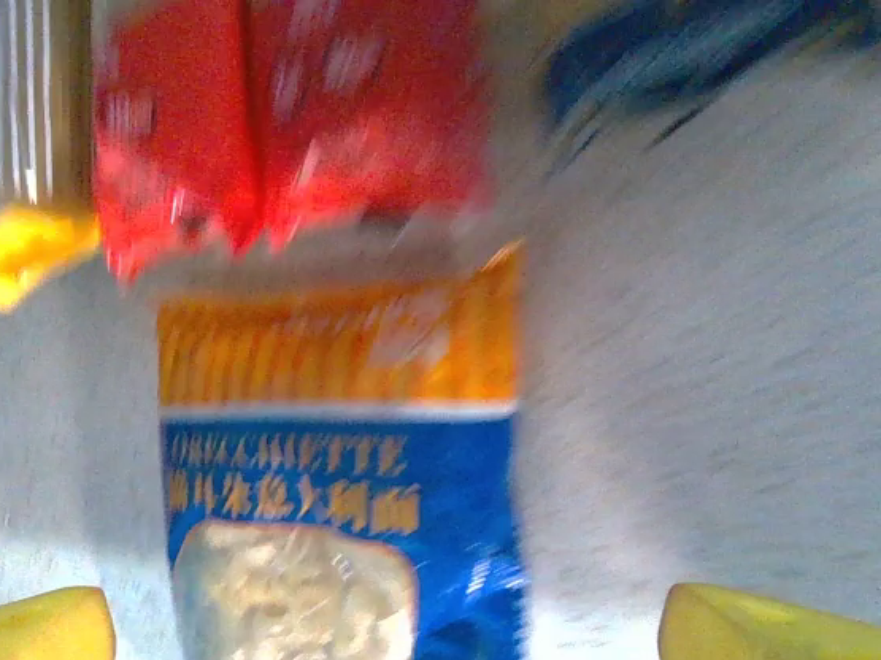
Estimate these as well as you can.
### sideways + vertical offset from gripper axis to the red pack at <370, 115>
0.3cm left, 6.4cm up

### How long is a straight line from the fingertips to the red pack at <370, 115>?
13.4cm

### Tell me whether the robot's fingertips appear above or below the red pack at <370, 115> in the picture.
below

